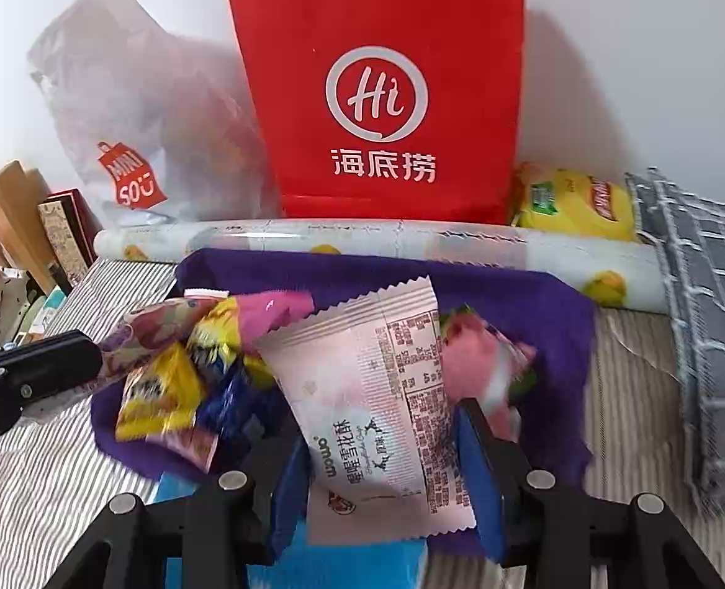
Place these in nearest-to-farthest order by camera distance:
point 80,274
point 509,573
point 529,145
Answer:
point 509,573, point 529,145, point 80,274

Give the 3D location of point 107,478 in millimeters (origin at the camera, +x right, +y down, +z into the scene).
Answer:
(-214, 147, 237)

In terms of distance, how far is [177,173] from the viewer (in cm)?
34.4

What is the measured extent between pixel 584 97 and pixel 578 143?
5.6 cm

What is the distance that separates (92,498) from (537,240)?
0.432m

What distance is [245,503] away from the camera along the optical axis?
2.81 inches

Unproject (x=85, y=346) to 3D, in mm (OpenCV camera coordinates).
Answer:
(-112, 19, 124)

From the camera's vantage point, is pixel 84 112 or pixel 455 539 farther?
pixel 84 112

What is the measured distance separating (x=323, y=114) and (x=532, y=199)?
210 mm

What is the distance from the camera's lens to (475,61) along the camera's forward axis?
8.96 inches

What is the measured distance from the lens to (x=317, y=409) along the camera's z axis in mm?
100

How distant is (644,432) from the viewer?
0.703 feet

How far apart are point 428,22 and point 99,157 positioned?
372 mm

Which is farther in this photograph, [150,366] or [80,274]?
[80,274]

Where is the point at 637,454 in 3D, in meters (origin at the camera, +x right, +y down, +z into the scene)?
(0.197, 0.114, 0.205)

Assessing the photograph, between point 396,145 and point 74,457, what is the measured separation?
39.9 cm

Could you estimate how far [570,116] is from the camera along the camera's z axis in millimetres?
337

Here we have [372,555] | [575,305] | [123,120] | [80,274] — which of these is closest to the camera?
[372,555]

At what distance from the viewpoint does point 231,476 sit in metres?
0.077

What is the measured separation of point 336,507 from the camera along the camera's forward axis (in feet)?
0.328

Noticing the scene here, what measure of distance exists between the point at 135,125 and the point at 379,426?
14.25 inches

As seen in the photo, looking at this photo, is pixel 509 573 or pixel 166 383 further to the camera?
pixel 166 383

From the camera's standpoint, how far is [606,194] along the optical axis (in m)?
0.339
